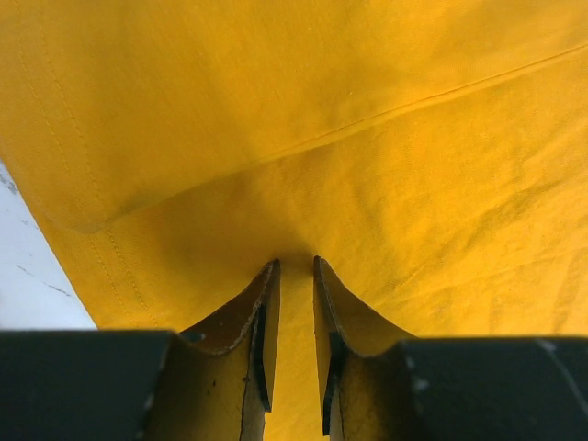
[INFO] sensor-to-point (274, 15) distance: 11.5cm
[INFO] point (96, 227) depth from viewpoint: 13.3cm
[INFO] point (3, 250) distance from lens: 13.2cm
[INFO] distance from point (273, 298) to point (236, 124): 6.3cm
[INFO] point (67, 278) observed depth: 14.0cm
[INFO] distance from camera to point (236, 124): 12.7cm
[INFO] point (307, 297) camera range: 16.2cm
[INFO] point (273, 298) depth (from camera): 13.0cm
